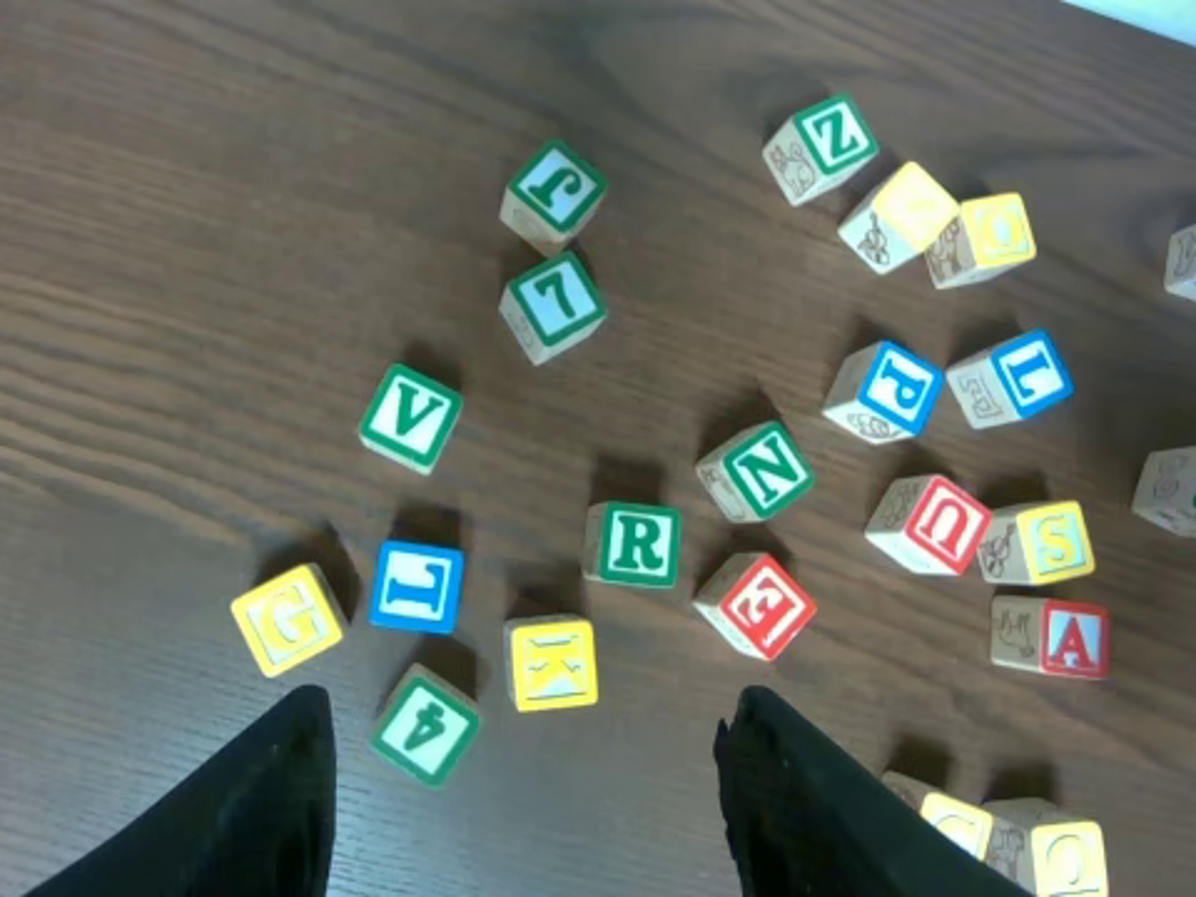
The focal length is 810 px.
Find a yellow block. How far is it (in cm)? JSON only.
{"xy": [287, 614], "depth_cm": 28.3}
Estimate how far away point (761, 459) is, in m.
0.313
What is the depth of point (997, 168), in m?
0.378
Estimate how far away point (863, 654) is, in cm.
34.1
